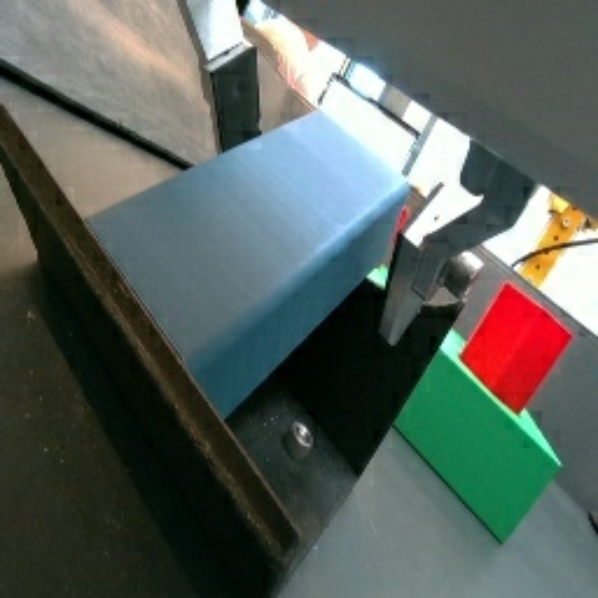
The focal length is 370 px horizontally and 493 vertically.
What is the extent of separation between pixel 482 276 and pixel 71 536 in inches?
22.01

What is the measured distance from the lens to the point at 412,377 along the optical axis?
0.142 meters

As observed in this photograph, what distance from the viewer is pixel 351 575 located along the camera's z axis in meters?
0.118

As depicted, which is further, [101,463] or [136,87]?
[136,87]

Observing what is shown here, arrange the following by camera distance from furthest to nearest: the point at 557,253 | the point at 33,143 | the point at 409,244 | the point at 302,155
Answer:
the point at 557,253 → the point at 33,143 → the point at 302,155 → the point at 409,244

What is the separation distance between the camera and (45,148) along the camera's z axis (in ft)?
0.668

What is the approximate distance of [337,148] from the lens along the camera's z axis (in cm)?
14.0

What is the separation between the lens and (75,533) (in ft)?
0.250

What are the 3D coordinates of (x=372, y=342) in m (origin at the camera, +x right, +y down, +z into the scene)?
(0.033, 0.013, 0.149)

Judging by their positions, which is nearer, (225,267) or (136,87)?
(225,267)

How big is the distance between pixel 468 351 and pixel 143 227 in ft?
0.742

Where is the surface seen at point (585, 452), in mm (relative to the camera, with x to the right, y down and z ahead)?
(368, 145, 454)

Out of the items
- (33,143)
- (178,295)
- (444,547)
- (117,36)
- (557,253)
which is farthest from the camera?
(557,253)

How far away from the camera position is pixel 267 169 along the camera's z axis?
12.6 cm

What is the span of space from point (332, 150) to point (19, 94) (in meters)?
0.226

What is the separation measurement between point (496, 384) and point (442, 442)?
45 mm

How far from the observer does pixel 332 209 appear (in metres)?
0.119

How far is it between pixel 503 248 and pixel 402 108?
2.241 meters

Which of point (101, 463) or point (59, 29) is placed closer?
point (101, 463)

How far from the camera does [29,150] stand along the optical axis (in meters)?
0.094

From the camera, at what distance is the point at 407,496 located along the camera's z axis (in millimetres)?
183

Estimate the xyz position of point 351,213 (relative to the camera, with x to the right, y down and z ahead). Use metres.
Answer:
(0.019, -0.021, 0.119)

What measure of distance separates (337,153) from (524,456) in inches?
7.02
